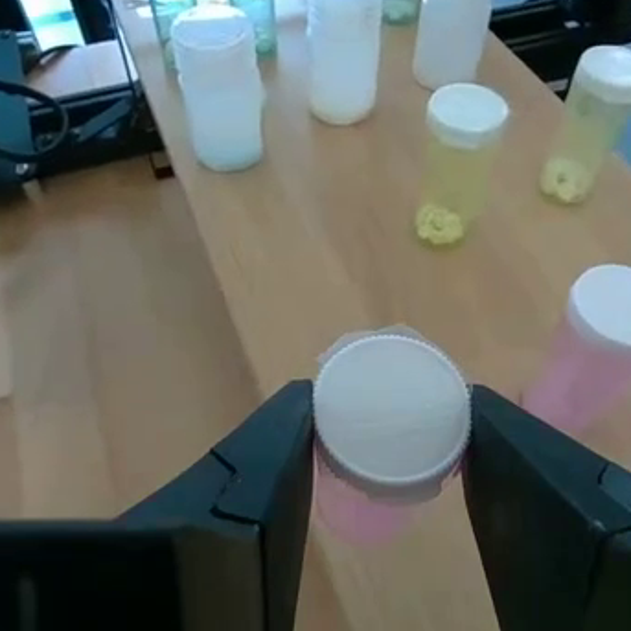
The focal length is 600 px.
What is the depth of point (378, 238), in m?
0.248
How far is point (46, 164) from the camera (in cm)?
46.3
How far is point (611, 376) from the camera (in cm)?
16.3
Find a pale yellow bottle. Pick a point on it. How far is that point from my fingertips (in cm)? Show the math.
Where the fingertips would meet: pixel (393, 413), depth: about 11.0 cm
Pale yellow bottle: pixel (613, 76), depth: about 21.6 cm
Forward = object depth - fingertip depth = 21.6 - 11.0 = 10.6 cm
Right of the fingertips: about 9.1 cm
Down from the fingertips: about -10.4 cm
Total distance = sqrt(forward^2 + right^2 + down^2) = sqrt(10.6^2 + 9.1^2 + (-10.4)^2) = 17.4 cm
